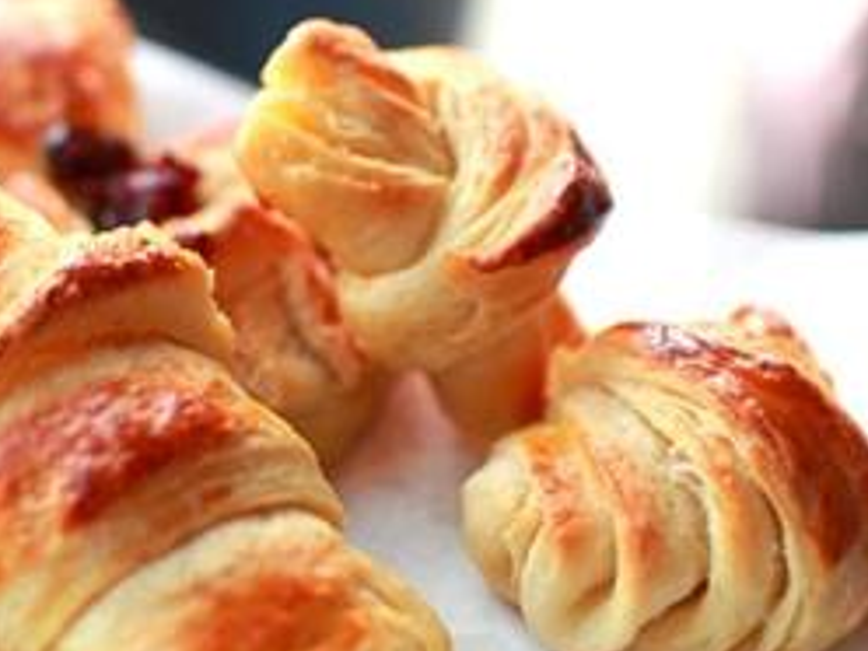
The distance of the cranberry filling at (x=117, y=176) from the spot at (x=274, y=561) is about 102 mm.
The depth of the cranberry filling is 463 mm.
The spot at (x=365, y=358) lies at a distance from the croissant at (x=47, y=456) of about 69 mm.
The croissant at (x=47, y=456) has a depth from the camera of 381 mm.
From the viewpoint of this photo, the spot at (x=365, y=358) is 434 mm away.
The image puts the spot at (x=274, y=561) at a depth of 379 mm.
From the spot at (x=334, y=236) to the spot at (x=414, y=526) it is 43 mm.
